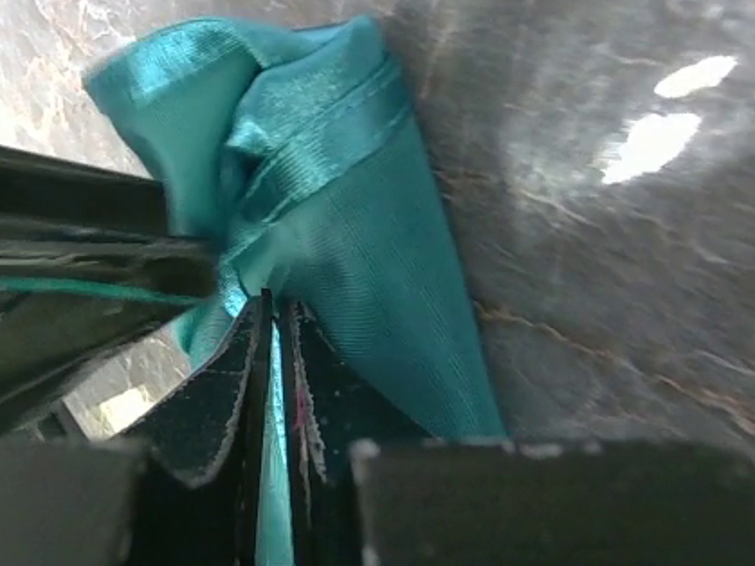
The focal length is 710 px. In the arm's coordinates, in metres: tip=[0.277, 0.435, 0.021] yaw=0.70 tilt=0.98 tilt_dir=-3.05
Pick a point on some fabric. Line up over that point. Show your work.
Fabric: at (280, 141)
Where the gripper would land: (312, 300)
Gap right in the image ≈ 0.017 m (measured parallel to the ground, though from here the point appears left of the landing spot)
Gap up in the image ≈ 0.043 m
Image right, in the arm's axes = (cos(yaw), sin(yaw)) = (cos(0.70), sin(0.70)) = (0.765, 0.644)
Image up, in the arm's axes = (-sin(yaw), cos(yaw)) = (-0.644, 0.765)
Move = gap right × image right + gap up × image up = 0.017 × (0.765, 0.644) + 0.043 × (-0.644, 0.765) = (-0.015, 0.044) m
Target = tip + move = (0.277, 0.435) + (-0.015, 0.044) = (0.262, 0.479) m
Length of the move = √((-0.015)² + 0.044²) = 0.046 m
Already lined up (within 0.02 m)? 0.046 ≥ 0.02, so no
